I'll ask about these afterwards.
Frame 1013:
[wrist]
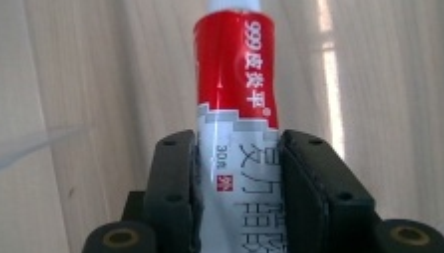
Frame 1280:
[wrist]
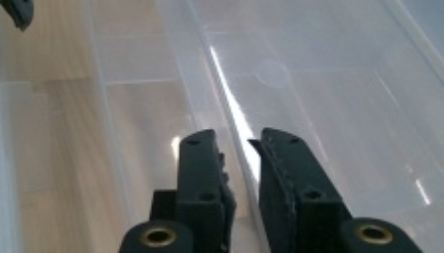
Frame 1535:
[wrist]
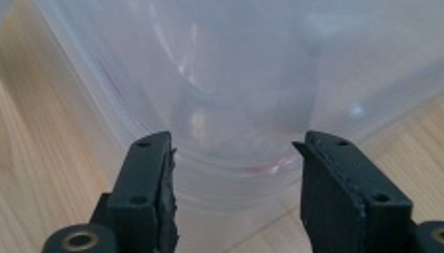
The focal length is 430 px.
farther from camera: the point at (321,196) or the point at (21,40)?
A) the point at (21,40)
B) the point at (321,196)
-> A
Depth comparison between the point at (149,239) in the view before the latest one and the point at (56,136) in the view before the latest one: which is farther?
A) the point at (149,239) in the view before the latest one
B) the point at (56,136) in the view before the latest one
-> B
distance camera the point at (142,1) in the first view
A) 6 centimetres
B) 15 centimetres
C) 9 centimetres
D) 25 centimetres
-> B
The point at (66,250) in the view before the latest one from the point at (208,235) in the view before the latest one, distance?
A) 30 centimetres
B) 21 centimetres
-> B
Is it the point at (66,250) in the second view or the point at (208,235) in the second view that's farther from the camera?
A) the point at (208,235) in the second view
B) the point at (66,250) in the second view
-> B
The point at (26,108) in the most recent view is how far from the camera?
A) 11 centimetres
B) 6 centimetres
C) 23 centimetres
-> C
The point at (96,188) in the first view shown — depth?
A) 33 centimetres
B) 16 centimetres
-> B
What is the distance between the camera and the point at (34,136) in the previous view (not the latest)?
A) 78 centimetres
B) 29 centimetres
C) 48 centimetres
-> B
